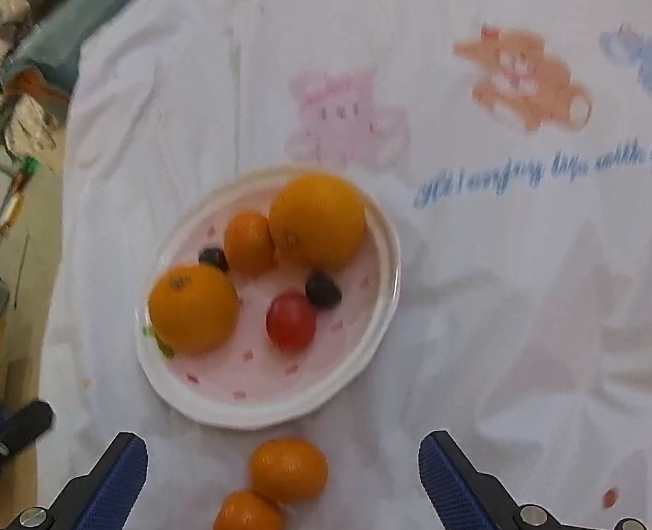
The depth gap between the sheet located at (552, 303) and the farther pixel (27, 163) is 182.0 centimeters.
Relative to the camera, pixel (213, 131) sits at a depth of 37.1 centimeters.
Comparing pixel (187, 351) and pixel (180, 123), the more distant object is pixel (180, 123).
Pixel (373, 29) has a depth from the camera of 37.1 centimeters.
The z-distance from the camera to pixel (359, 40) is 36.8 centimeters.
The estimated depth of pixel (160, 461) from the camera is 23.1 centimeters.
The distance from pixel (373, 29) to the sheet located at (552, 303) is 33.5 centimeters.
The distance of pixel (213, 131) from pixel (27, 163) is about 255.2 centimeters.
